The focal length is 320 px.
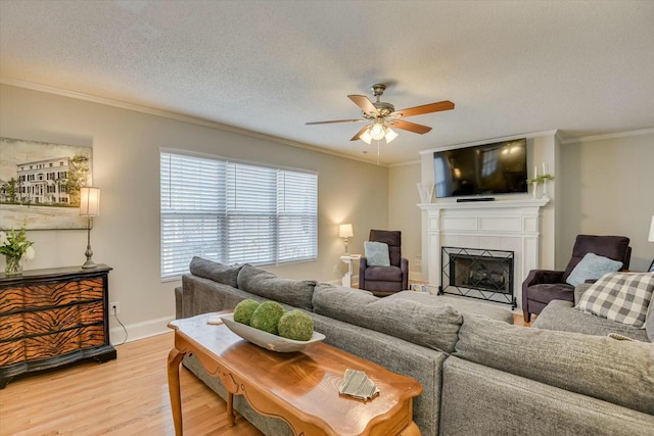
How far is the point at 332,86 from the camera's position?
113 inches

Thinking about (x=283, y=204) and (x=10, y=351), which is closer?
(x=10, y=351)

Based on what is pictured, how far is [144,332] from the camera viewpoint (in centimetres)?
342

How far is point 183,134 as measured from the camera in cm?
379

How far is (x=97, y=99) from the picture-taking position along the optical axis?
10.3 feet

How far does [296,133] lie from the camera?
14.6 ft

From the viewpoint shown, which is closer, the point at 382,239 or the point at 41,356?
the point at 41,356

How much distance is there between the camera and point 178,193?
3.77 meters

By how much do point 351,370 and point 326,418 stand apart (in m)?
0.26

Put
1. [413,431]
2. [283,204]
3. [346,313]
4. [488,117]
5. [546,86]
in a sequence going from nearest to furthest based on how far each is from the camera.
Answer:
[413,431], [346,313], [546,86], [488,117], [283,204]

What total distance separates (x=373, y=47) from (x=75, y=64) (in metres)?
2.33

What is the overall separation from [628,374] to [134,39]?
2996mm

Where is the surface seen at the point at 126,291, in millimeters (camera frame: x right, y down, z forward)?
(-2116, 775, 3342)

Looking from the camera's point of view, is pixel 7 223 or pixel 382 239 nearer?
pixel 7 223

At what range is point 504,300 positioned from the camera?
480cm

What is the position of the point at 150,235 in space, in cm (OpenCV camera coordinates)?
(-196, 19, 353)

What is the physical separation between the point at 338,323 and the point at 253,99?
2.51 meters

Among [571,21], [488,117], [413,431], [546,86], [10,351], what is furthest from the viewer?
[488,117]

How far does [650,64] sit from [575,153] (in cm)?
261

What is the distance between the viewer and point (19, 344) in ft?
8.05

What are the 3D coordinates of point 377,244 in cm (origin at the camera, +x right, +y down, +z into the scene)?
(83, 44, 521)

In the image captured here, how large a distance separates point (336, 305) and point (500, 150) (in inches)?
164

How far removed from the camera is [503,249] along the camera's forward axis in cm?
477
